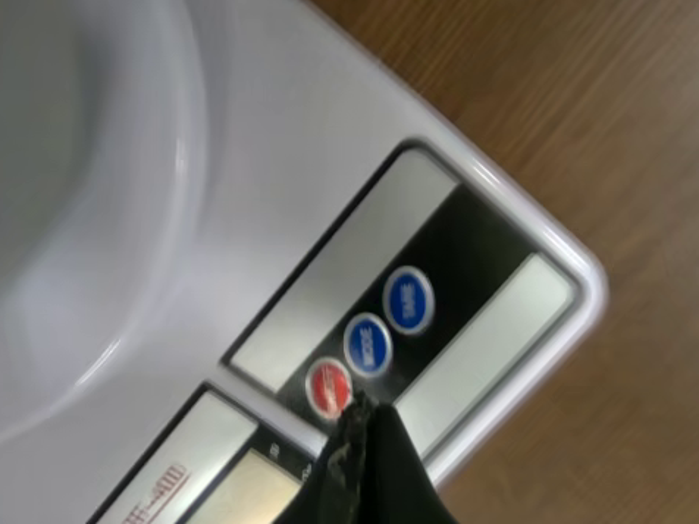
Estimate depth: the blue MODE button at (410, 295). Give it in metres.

0.109 metres

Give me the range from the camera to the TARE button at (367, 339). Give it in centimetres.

11.1 centimetres

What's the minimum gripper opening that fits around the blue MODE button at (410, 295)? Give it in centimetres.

1.1 centimetres

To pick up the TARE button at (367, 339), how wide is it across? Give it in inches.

0.4 inches

